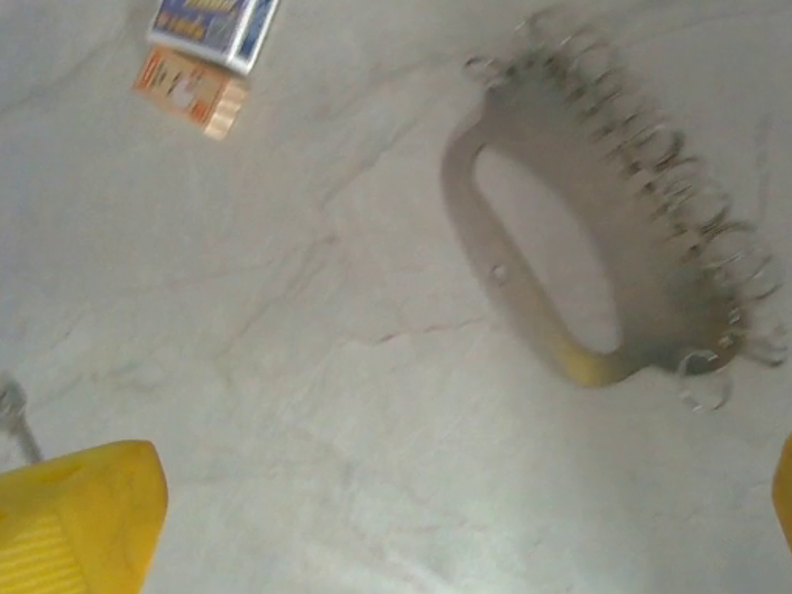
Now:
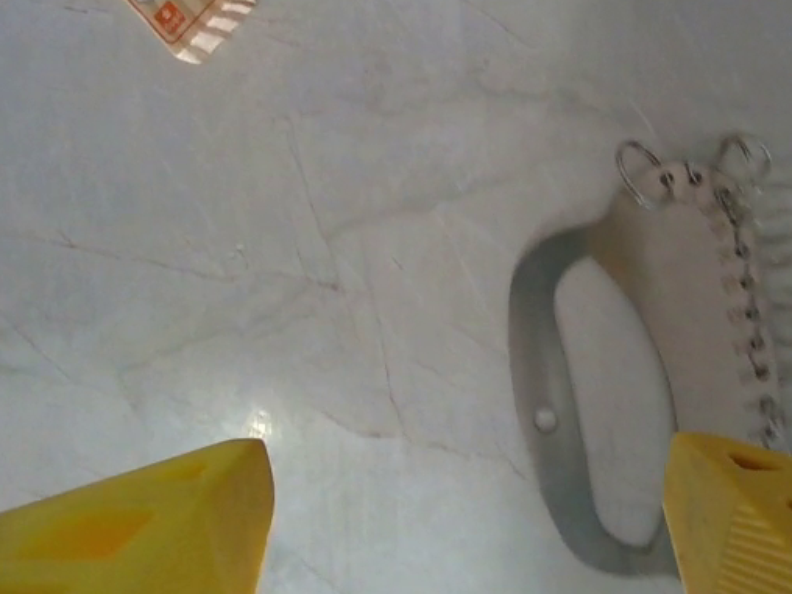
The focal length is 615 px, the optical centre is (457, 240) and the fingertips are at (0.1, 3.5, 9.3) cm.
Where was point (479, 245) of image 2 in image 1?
[413, 170]
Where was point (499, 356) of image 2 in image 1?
[451, 241]
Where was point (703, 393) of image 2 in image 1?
[601, 202]
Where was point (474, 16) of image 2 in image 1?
[366, 39]
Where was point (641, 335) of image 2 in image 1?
[540, 182]
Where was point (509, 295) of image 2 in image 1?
[442, 196]
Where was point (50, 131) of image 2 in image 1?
[152, 217]
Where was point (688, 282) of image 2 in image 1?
[554, 130]
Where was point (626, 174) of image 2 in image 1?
[483, 81]
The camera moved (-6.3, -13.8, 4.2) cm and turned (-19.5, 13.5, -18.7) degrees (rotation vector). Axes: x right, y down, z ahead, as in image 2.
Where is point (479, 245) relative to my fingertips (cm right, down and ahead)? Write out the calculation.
Same point in image 1: (413, 170)
Lens distortion: small
Without the rotation = (413, 170) rotated by (19.5, -13.5, 18.7) degrees = (317, -104)
Shift in y = -104 - 245 = -349 px
Pixels from centre = -104 - 240 = -344 px
Depth = (focal length * move down - pixels from centre * move ahead) / shift = (615 * (-13.8) - (-344) * 4.2) / (-349) = (-8487 - (-1444.8)) / (-349) = -7042.2 / (-349) = 20.2 cm
Right of the camera = (x - centre x) * depth / focal length = (479 - 457) * 20.2 / 615 = 0.7 cm
Down from the camera = (y - centre y) * depth / focal length = (245 - 240) * 20.2 / 615 = 0.2 cm
From the fingertips = (right, down, depth) - fingertips = (0.7, 0.2, 20.2) - (0.1, 3.5, 9.3) = (0.6, -3.3, 10.9) cm
If I closed now, would that point be between the fingertips? no
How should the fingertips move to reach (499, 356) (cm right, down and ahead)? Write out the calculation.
Same point in image 1: (451, 241)
Lens distortion: small
Without the rotation = (451, 241) rotated by (19.5, -13.5, 18.7) degrees = (336, -5)
Shift in y = -5 - 356 = -361 px
Pixels from centre = -5 - 240 = -245 px
Depth = (focal length * move down - pixels from centre * move ahead) / shift = (615 * (-13.8) - (-245) * 4.2) / (-361) = (-8487 - (-1029)) / (-361) = -7458 / (-361) = 20.7 cm
Right of the camera = (x - centre x) * depth / focal length = (499 - 457) * 20.7 / 615 = 1.4 cm
Down from the camera = (y - centre y) * depth / focal length = (356 - 240) * 20.7 / 615 = 3.9 cm
From the fingertips = (right, down, depth) - fingertips = (1.4, 3.9, 20.7) - (0.1, 3.5, 9.3) = (1.3, 0.4, 11.4) cm
If I closed now, would that point be between the fingertips? no
